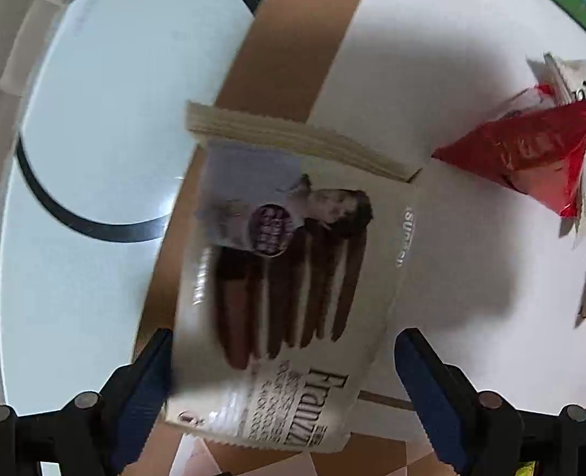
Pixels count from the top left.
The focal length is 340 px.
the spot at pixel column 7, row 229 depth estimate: 14.0 centimetres
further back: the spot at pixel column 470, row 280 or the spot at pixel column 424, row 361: the spot at pixel column 470, row 280
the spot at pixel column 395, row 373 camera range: 14.7 centimetres
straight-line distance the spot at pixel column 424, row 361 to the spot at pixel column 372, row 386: 7.5 centimetres
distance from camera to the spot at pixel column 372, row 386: 14.8 centimetres
